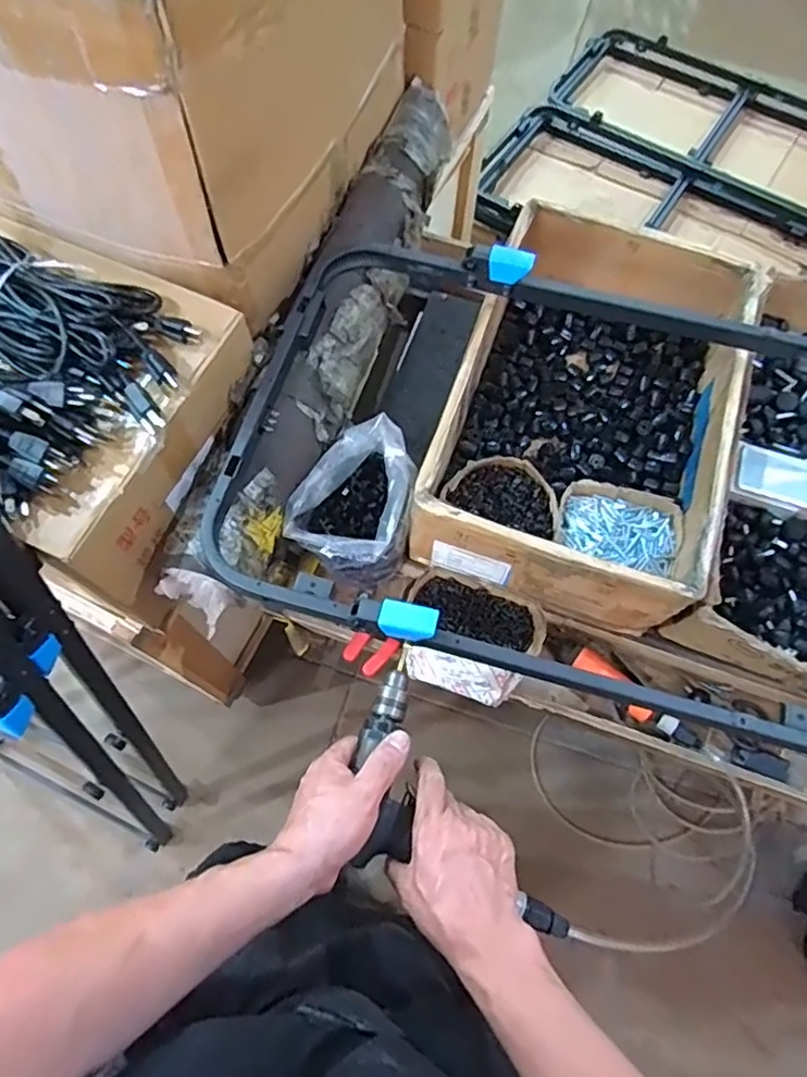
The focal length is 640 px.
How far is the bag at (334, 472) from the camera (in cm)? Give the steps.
Edges: (400, 428), (303, 549)
Actual size ≈ 20.1 cm
Size in the image = sqrt((400 - 303)^2 + (549 - 428)^2) = 155 px
Depth = focal length * actual size / size in the image = 640 * 20.1 / 155 = 83.0 cm
